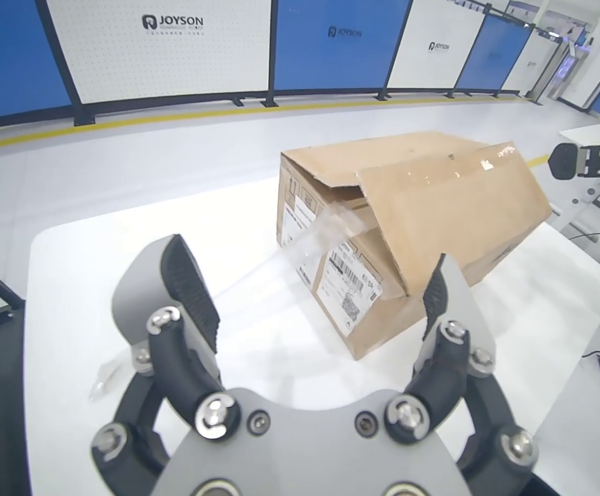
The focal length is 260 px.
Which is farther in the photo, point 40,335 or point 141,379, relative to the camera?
point 40,335

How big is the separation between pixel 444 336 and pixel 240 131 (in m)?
2.18

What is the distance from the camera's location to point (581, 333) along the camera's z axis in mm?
389

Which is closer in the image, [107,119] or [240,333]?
[240,333]

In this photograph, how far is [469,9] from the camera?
2427 millimetres

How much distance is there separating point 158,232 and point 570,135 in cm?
180.2

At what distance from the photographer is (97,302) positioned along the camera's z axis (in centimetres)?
34.2

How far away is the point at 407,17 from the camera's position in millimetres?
2277

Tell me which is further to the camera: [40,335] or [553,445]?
[553,445]

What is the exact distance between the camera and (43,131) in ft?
5.50

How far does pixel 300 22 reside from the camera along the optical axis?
1.99 meters

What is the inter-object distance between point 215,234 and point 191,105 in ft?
7.38

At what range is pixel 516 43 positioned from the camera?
2968mm

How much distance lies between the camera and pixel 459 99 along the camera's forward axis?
3313mm

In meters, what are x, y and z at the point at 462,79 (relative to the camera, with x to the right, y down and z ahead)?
(2.134, -2.225, 3.121)

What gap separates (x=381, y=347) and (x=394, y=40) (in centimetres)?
313.6

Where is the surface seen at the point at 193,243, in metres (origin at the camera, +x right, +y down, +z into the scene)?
(-0.175, -0.008, 0.426)

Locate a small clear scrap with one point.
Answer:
(103, 379)
